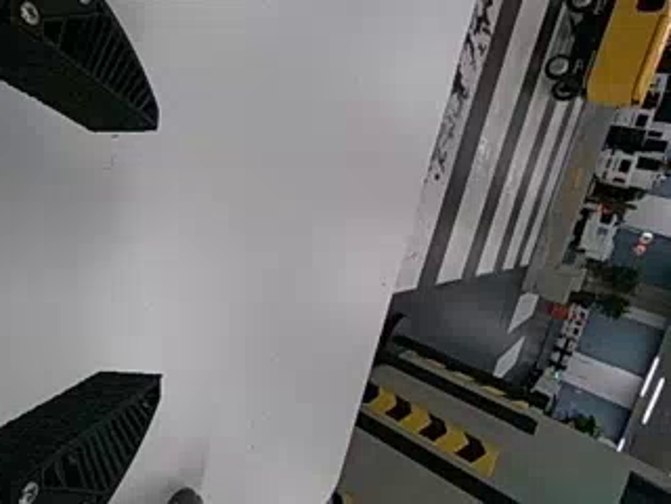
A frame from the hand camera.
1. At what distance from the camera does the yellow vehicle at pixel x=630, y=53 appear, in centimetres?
Roughly 340.8 cm from the viewpoint.
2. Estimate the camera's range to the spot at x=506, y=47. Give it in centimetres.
Depth: 277.8 cm.
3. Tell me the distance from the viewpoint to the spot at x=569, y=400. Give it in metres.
It's 12.748 m away.
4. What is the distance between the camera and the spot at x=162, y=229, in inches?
Somewhere near 10.2 in.
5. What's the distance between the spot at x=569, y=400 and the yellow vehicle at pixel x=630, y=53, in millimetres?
approx 11714 mm
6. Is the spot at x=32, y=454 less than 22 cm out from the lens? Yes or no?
yes
